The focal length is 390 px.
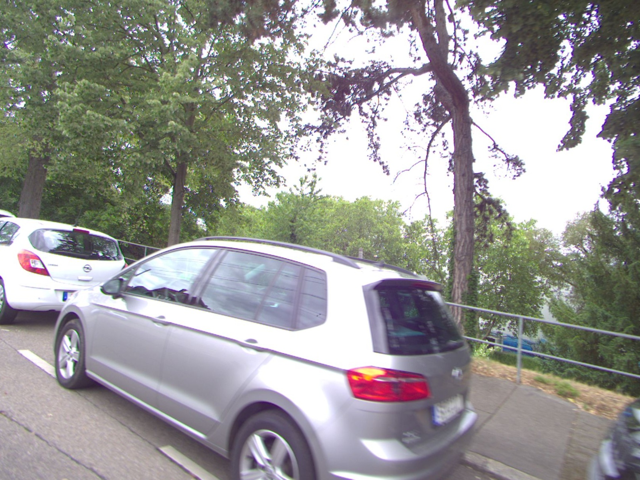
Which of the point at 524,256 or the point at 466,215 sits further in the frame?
the point at 524,256

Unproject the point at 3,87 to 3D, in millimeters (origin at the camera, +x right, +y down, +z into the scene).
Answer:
(-8506, -3961, 11311)

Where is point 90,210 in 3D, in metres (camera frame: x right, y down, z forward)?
(-15.01, -1.83, 26.95)

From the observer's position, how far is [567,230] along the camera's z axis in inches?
1353

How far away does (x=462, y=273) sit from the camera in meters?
9.51

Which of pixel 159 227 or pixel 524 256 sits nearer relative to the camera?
pixel 159 227

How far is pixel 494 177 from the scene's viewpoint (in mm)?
11834

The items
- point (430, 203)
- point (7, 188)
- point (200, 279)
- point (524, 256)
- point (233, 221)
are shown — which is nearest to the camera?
point (200, 279)

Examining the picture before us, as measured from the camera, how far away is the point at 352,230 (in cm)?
5408

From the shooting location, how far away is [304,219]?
24.0 m

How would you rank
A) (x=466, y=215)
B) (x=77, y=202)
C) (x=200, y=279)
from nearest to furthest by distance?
(x=200, y=279) < (x=466, y=215) < (x=77, y=202)

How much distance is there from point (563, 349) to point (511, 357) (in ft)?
104

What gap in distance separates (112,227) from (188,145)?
2108 centimetres

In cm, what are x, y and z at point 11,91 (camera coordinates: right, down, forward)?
(-834, -389, 1137)

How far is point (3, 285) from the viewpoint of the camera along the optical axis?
563 cm

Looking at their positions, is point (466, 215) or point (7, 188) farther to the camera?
point (7, 188)

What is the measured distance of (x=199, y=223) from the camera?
29.6 m

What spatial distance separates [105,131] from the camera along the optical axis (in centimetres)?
915

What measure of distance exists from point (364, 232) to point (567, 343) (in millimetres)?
38649

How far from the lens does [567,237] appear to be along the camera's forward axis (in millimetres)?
32999

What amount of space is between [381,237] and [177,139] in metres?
44.1

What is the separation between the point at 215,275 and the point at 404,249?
49.1 m

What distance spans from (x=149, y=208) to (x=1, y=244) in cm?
2100
